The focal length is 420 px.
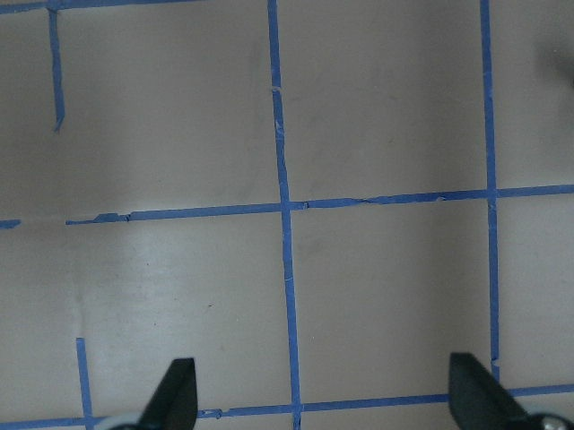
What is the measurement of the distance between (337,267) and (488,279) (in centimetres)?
17.8

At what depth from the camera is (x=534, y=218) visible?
484mm

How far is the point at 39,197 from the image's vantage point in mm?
474

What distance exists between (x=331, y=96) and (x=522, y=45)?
22.4 cm

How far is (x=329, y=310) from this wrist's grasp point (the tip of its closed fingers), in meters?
0.335

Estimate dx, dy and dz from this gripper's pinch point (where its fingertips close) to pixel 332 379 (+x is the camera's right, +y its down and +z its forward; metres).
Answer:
(0.040, 0.137, 0.334)

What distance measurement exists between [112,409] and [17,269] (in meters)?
0.199

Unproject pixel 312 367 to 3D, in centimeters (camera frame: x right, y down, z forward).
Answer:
(2.8, 18.1, 49.3)

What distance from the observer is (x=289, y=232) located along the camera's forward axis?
0.481 meters

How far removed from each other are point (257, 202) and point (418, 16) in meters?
0.276

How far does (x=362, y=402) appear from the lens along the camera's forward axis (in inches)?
19.58

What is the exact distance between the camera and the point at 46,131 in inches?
18.45

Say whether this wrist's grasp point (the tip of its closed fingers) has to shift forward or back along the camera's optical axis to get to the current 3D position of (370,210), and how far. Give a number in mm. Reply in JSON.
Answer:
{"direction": "forward", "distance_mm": 321}

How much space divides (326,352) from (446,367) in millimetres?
144

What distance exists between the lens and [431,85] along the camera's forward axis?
472mm

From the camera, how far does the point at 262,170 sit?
1.562ft

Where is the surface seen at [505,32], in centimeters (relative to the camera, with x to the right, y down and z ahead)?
(24.4, -20.6, 46.9)

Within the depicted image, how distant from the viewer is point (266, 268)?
484mm

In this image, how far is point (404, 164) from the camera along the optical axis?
0.478 m

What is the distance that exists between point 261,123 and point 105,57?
7.39 inches

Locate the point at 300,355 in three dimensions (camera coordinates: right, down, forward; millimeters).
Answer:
(14, 165, 492)

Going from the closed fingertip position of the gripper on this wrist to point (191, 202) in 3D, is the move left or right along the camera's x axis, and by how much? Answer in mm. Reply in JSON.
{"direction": "left", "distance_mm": 123}

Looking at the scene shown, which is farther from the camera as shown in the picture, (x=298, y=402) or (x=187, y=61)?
(x=298, y=402)
